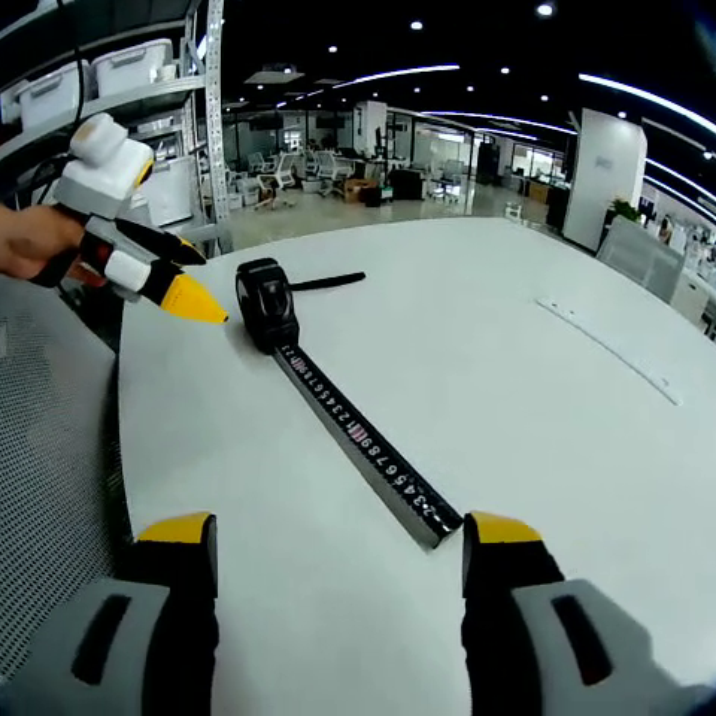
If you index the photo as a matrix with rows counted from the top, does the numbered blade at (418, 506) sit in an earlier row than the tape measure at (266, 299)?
no

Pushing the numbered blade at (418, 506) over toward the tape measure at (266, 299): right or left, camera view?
left

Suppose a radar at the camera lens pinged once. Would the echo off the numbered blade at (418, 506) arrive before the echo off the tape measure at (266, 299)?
yes

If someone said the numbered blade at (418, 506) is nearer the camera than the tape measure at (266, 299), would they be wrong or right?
right

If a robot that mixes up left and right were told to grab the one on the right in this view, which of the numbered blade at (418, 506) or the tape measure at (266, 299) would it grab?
the tape measure

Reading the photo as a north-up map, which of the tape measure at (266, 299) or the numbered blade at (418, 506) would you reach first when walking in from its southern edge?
the numbered blade

